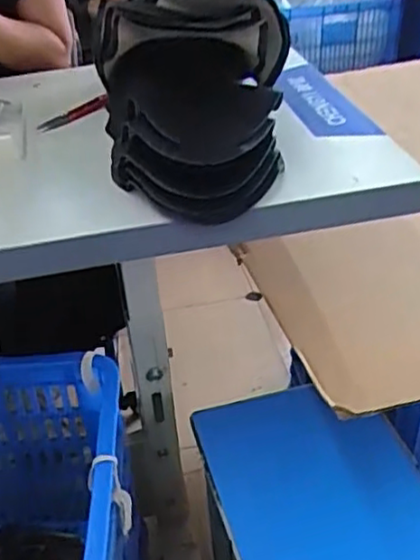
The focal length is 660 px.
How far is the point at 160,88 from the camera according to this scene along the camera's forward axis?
821 mm

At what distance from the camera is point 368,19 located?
1970 millimetres

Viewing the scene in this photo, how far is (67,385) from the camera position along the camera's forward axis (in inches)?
29.43

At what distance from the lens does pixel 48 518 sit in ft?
3.015

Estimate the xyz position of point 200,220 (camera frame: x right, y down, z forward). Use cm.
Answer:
(-1.0, -5.6, 63.2)

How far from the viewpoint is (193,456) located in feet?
4.453

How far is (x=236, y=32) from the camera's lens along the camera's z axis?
0.717 meters

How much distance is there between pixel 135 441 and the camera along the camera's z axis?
37.74 inches

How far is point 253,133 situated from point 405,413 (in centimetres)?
42.5

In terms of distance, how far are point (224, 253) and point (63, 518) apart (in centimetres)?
89.8

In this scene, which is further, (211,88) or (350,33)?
(350,33)

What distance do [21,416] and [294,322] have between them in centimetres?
35.7

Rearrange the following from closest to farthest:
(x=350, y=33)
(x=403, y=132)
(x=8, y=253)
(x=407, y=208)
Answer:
(x=8, y=253)
(x=407, y=208)
(x=403, y=132)
(x=350, y=33)

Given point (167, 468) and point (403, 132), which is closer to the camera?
point (167, 468)

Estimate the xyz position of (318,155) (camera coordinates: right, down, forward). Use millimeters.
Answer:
(117, -134, 735)

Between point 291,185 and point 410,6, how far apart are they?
1460mm

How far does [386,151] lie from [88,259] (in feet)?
1.083

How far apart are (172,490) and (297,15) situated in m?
1.472

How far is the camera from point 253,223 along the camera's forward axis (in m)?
0.651

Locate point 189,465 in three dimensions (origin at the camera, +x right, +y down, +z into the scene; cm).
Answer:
(-4.3, 38.3, 134.0)

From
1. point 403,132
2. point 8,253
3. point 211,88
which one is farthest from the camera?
point 403,132

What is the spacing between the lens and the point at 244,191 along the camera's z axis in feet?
2.086

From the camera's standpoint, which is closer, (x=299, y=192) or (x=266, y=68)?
(x=299, y=192)
